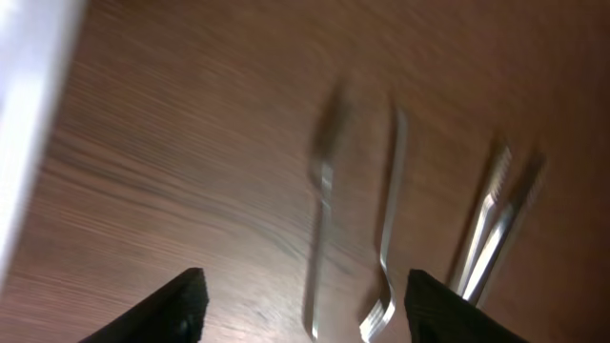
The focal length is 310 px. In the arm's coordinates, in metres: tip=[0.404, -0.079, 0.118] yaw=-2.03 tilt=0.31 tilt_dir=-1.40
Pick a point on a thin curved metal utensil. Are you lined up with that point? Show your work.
Thin curved metal utensil: pixel (379, 314)
Spot straight below the gripper: (257, 176)
Gap right in the picture ≈ 0.103 m
Gap up in the picture ≈ -0.131 m
Picture right, in the arm's axes = (cos(yaw), sin(yaw)) = (cos(-2.03), sin(-2.03)) = (-0.443, -0.896)
Picture up, in the arm's axes = (-sin(yaw), cos(yaw)) = (0.896, -0.443)
Move = gap right × picture right + gap up × picture up = 0.103 × (-0.443, -0.896) + (-0.131) × (0.896, -0.443) = (-0.163, -0.034) m
Target = tip + move = (0.404, -0.079) + (-0.163, -0.034) = (0.241, -0.113) m
Length of the move = √((-0.163)² + (-0.034)²) = 0.167 m
Lined up (within 0.02 m)? 0.167 ≥ 0.02, so no
